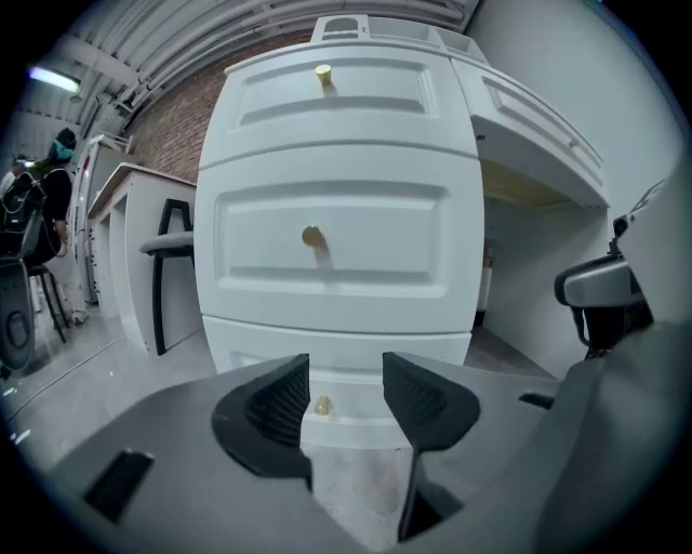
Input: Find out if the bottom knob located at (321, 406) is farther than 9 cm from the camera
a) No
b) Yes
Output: b)
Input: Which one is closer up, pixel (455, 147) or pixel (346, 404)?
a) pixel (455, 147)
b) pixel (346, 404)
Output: a)
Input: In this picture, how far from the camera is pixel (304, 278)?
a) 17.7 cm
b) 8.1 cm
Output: a)
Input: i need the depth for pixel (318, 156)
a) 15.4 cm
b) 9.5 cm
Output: a)
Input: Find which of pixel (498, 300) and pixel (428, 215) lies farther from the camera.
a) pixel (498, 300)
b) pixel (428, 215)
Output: a)
